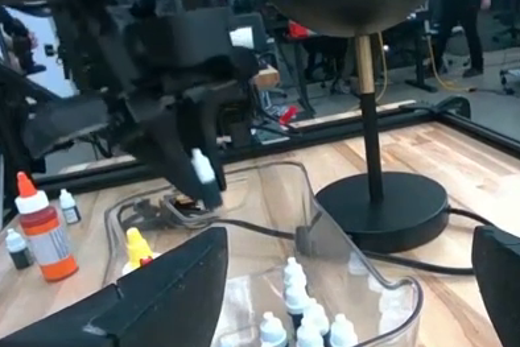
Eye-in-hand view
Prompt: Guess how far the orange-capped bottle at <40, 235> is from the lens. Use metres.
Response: It's 0.441 metres away.

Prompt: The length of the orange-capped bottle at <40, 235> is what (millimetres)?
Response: 120 millimetres or so.

